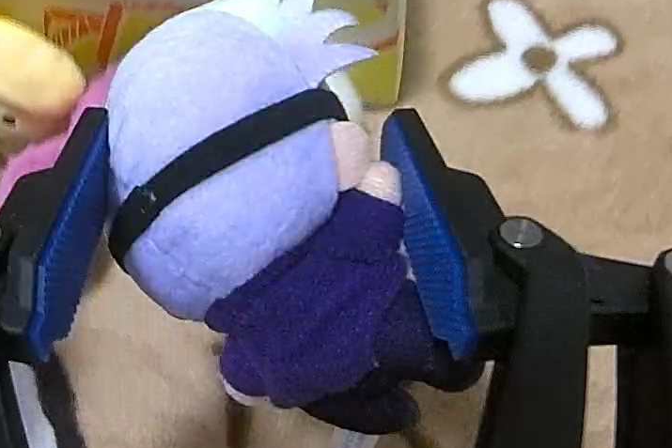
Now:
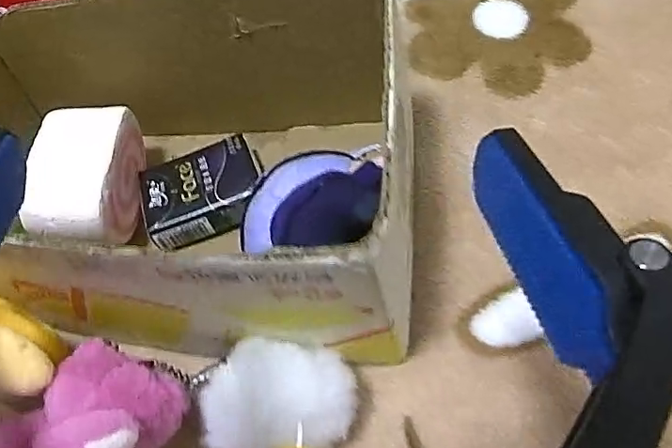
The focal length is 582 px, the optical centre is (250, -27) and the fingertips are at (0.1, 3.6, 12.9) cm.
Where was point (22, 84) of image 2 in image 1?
out of view
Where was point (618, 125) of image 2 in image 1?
out of view
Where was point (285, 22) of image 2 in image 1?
out of view
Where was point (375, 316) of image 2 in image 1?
[387, 17]
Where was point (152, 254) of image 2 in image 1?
out of view
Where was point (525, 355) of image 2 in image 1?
[498, 110]
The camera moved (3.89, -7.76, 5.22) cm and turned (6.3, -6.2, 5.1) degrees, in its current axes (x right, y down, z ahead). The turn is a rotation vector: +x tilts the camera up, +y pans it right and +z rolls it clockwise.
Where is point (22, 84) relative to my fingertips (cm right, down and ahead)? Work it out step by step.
In image 1: out of view, so can't triangulate
Depth by eye ≈ 34.8 cm
Right of the camera ≈ -14.6 cm
Down from the camera ≈ 7.2 cm
From the fingertips = (right, down, depth) - fingertips = (-14.6, 7.2, 34.8) - (0.1, 3.6, 12.9) = (-14.7, 3.6, 21.9) cm
Between the fingers? no
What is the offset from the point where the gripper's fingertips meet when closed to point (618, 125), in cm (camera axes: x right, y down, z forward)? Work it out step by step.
In image 1: out of view, so can't triangulate
Depth by eye ≈ 24.9 cm
Right of the camera ≈ 19.1 cm
Down from the camera ≈ 7.9 cm
From the fingertips = (right, down, depth) - fingertips = (19.1, 7.9, 24.9) - (0.1, 3.6, 12.9) = (19.0, 4.3, 12.0) cm
Between the fingers? no
